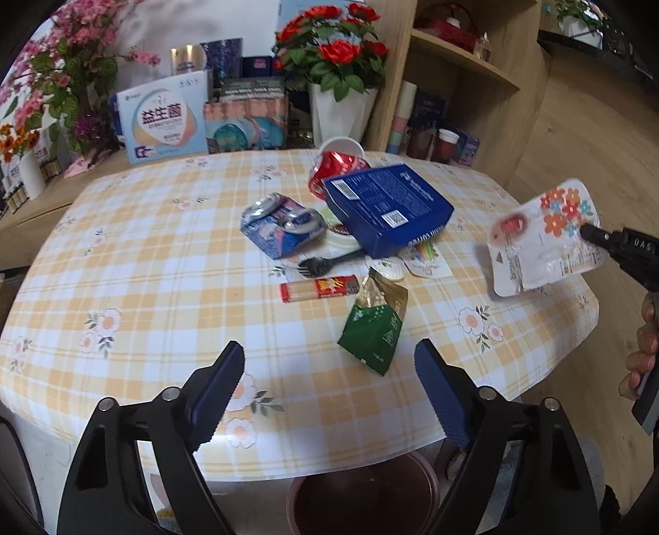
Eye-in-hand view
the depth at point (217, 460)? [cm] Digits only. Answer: 15.0
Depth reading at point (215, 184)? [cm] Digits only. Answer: 40.2
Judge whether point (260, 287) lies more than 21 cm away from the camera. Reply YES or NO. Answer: YES
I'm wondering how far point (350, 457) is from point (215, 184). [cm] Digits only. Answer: 44.7
